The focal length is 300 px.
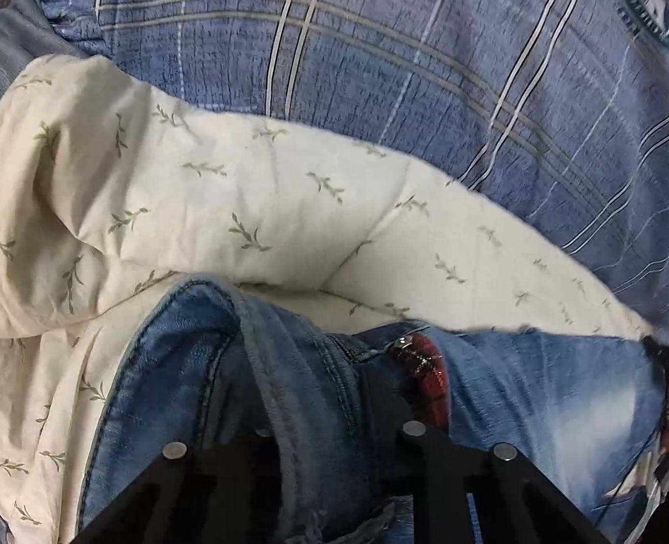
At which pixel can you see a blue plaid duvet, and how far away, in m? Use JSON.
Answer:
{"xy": [435, 81], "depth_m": 0.152}

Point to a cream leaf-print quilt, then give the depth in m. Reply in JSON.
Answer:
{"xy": [240, 213], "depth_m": 0.147}

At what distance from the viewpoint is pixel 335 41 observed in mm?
140

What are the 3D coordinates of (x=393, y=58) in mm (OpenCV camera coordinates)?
(35, -130, 145)

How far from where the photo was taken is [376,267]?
174mm

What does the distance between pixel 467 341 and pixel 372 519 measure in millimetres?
115

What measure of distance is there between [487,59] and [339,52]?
92 mm

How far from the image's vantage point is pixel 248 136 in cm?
16.7

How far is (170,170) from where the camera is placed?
5.51 inches

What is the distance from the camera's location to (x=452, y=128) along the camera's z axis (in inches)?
6.86

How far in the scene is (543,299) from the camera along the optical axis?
204 mm

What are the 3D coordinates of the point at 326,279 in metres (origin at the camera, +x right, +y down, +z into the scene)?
(-0.004, 0.004, 0.163)

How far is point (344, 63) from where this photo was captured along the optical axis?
15.1 cm

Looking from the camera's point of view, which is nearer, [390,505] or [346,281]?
[390,505]

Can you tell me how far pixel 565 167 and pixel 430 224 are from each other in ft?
0.430

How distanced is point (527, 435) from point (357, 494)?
0.352 feet

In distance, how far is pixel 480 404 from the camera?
12.5 cm

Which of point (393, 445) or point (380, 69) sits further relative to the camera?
point (380, 69)

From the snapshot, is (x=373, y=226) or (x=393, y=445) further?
(x=373, y=226)
